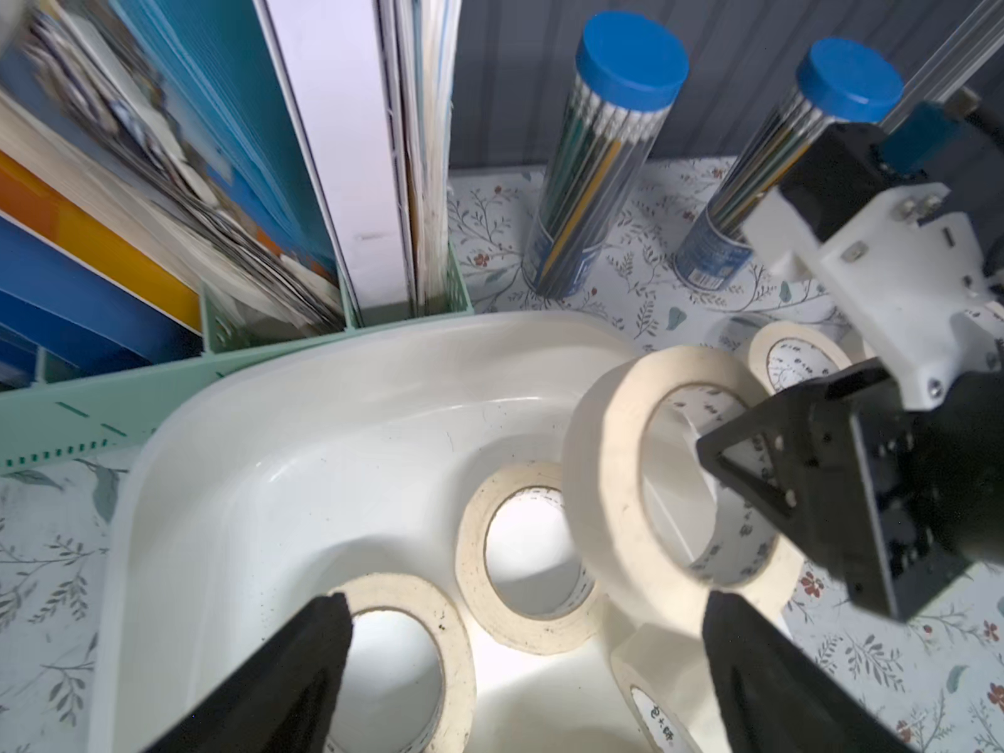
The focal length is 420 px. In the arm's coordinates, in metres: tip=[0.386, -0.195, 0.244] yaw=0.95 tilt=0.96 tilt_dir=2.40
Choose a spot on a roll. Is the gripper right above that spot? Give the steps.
Roll: pixel (553, 634)
Where the gripper would land: (470, 614)
Offset right in the picture ≈ 0.053 m
Offset up in the picture ≈ -0.010 m
Picture right, in the arm's axes = (cos(yaw), sin(yaw)) = (cos(0.95), sin(0.95)) = (0.582, 0.813)
Picture up, in the arm's axes = (-sin(yaw), cos(yaw)) = (-0.813, 0.582)
Move = offset right × picture right + offset up × picture up = 0.053 × (0.582, 0.813) + (-0.010) × (-0.813, 0.582) = (0.039, 0.037) m
New position = tip + move = (0.386, -0.195) + (0.039, 0.037) = (0.425, -0.158) m
Length of the move = √(0.039² + 0.037²) = 0.054 m
Lined up (within 0.02 m)? 0.054 ≥ 0.02, so no
